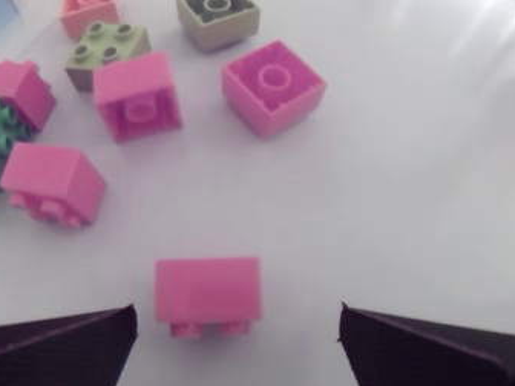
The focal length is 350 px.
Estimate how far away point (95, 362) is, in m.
0.079
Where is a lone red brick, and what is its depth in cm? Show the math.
Pixel: (207, 288)
Edges: (155, 299), (260, 295)
Apparent size = √((260 - 155)² + (299 - 295)²) = 105 px
True size ≈ 3.1 cm
Distance = focal length × true size / apparent size = 350 × 3.1 / 105 = 10.3 cm
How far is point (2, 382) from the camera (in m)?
0.044
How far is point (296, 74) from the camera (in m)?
0.139
